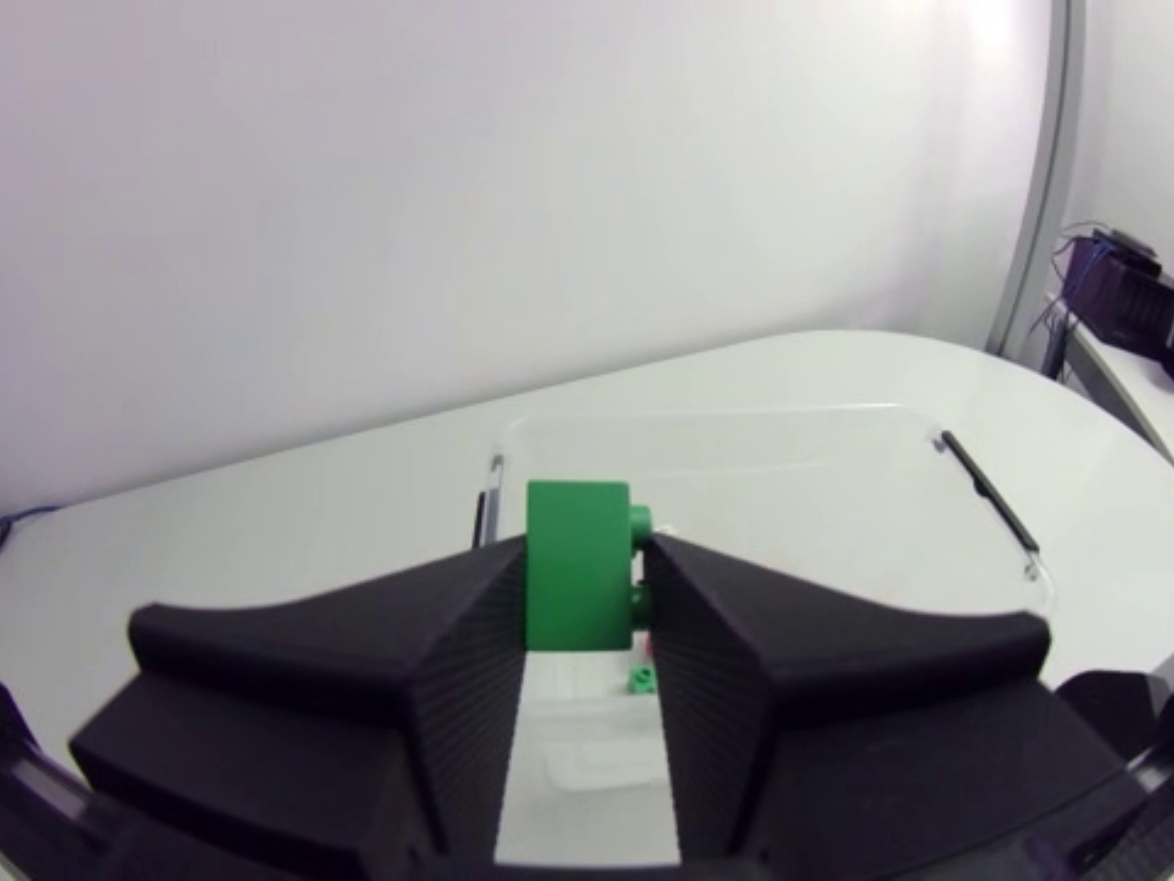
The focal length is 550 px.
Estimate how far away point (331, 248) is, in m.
0.493
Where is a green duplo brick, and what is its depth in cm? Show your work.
Location: (573, 564)
Endpoints: (587, 480), (587, 652)
Apparent size = 652 - 480 = 172 px
Physical size ≈ 3.2 cm
Depth = focal length * physical size / apparent size = 550 * 3.2 / 172 = 10.2 cm
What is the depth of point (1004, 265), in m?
1.122
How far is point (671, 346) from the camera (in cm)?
75.8
